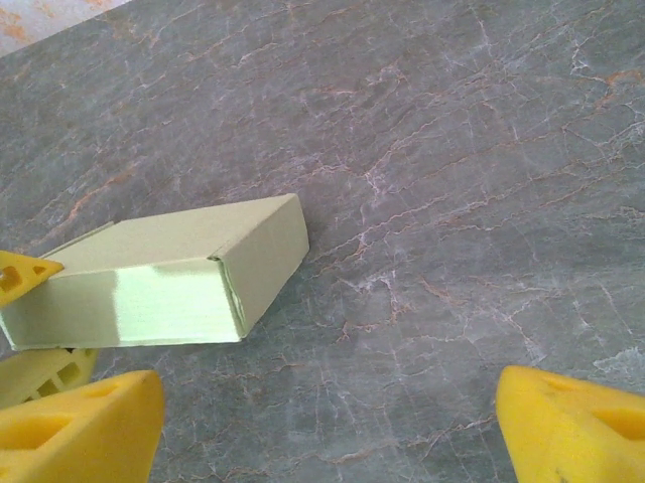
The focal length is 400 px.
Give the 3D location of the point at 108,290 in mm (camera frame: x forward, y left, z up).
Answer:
(185, 103, -25)

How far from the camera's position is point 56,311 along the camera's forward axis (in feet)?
0.65

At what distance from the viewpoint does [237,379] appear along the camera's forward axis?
0.26 m

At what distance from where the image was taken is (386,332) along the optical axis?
22.9 centimetres

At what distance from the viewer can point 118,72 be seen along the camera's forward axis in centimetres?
42.9

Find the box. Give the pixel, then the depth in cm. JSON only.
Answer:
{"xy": [171, 272], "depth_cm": 17.4}

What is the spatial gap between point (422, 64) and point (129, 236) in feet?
0.75

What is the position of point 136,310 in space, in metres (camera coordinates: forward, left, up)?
(0.185, 0.090, -0.034)

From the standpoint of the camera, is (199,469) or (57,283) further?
(199,469)

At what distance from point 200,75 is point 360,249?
0.808 ft

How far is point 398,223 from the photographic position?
248 mm

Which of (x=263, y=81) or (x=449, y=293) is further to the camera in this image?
(x=263, y=81)

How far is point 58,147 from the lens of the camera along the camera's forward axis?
0.43 meters

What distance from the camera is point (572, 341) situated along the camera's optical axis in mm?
194

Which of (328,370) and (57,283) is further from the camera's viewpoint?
(328,370)

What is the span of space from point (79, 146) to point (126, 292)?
308 millimetres

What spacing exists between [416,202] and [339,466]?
16.0 cm

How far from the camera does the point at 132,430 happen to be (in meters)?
0.08
